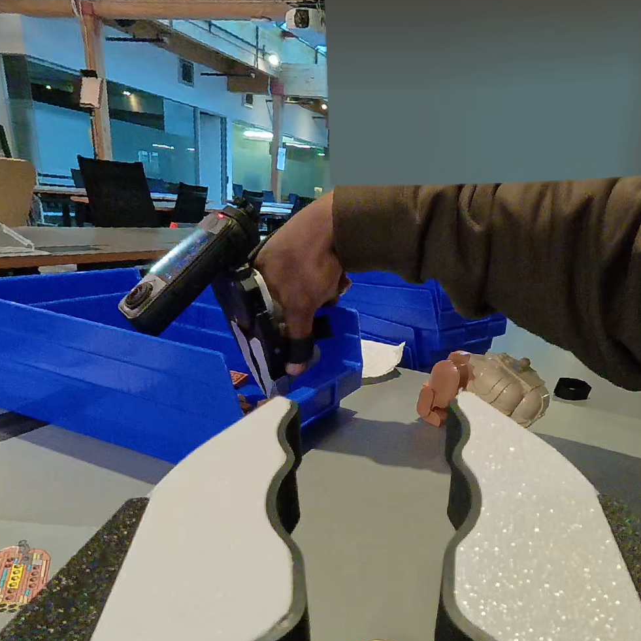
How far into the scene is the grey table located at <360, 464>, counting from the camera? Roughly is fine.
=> 43 centimetres.
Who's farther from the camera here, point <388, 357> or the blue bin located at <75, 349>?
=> Point <388, 357>.
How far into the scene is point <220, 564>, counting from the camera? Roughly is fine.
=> 8 centimetres.
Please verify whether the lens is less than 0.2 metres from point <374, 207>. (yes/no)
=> No.
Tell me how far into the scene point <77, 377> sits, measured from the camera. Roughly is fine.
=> 42 centimetres.
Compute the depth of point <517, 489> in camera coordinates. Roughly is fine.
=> 9 centimetres.
